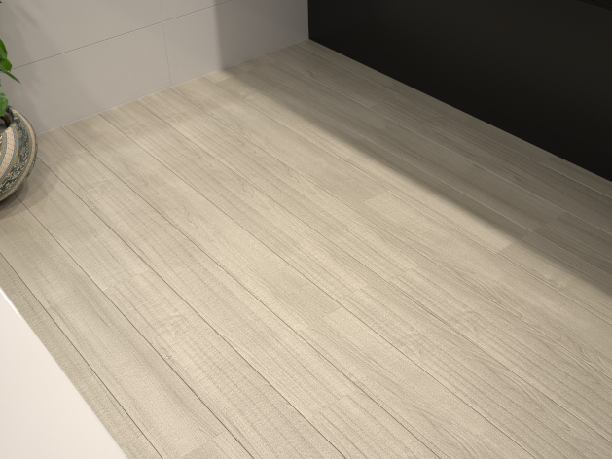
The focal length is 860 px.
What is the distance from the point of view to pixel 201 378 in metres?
2.14

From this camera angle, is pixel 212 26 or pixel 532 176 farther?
pixel 212 26

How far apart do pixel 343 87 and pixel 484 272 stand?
122cm

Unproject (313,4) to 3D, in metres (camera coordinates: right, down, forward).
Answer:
(0.03, -0.97, 3.66)

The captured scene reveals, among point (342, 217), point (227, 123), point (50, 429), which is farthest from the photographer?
point (227, 123)

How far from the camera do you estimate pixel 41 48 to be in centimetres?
300

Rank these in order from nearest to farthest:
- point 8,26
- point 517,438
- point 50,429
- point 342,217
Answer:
point 50,429
point 517,438
point 342,217
point 8,26

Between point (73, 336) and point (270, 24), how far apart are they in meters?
1.83

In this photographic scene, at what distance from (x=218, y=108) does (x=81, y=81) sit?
527 mm

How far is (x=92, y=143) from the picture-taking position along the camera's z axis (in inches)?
122

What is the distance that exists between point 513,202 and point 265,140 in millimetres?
896

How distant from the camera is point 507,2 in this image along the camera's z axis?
2830 mm

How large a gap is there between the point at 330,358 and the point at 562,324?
607 millimetres

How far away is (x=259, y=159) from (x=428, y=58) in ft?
2.57

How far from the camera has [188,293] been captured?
2405mm

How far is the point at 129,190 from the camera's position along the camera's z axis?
2837mm

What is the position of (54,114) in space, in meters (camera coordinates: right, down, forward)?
(-0.94, -0.43, 3.16)

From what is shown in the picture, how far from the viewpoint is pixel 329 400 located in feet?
6.82

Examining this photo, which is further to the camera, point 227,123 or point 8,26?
point 227,123

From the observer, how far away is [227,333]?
7.45 feet

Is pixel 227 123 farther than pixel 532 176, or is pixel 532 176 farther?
pixel 227 123

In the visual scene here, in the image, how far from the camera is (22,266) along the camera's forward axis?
2.52m

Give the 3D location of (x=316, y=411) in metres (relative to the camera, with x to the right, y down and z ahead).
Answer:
(0.02, 0.42, 2.05)
